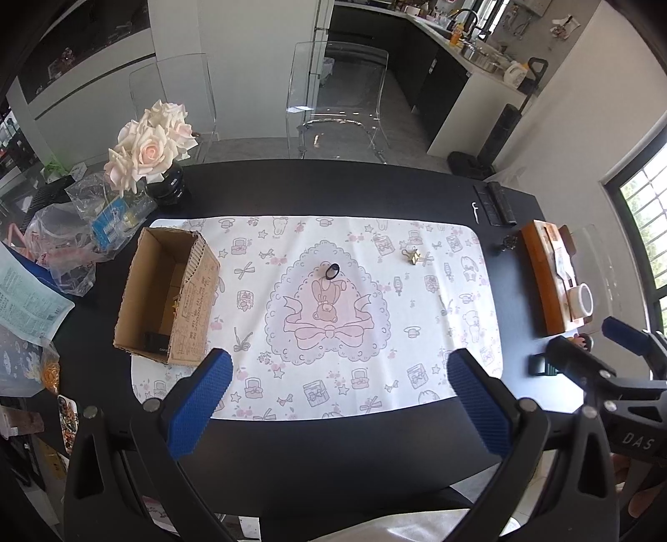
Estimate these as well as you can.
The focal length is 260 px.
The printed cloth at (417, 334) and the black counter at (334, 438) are 25.2 centimeters apart.
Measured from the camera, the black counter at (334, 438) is 38.0 centimeters away.
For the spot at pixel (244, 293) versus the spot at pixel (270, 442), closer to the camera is the spot at pixel (270, 442).
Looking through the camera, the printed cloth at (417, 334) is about 47.3 centimeters away.
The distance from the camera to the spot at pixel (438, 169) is 172.8 centimeters.
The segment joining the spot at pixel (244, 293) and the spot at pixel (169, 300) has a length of 15.6 centimeters.
